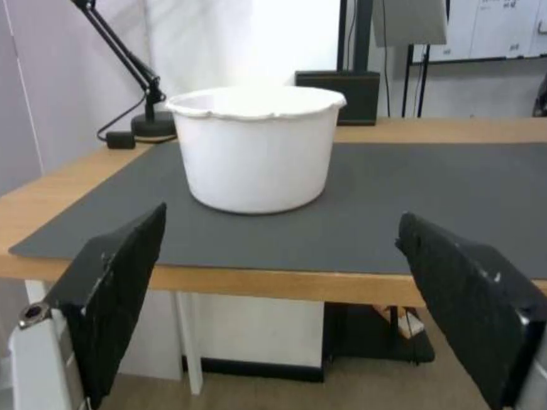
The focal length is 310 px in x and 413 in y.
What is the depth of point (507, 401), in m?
0.08
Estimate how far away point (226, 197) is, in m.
0.37
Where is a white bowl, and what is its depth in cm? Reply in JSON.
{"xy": [257, 142], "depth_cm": 33.4}
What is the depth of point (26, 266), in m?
0.33
